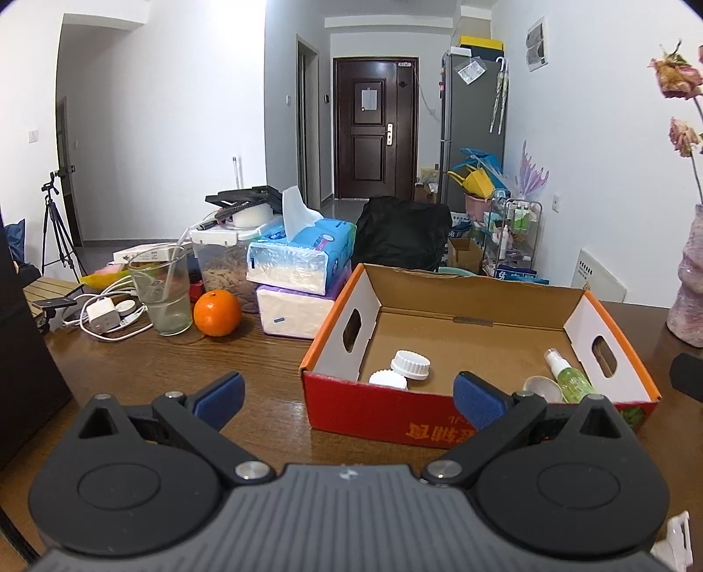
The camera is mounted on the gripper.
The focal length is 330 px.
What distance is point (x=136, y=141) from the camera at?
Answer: 249.3 centimeters
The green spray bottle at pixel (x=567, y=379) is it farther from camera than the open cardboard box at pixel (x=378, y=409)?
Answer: yes
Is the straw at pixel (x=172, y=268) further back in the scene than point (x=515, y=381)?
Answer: yes
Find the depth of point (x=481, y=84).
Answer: 225.8 centimeters
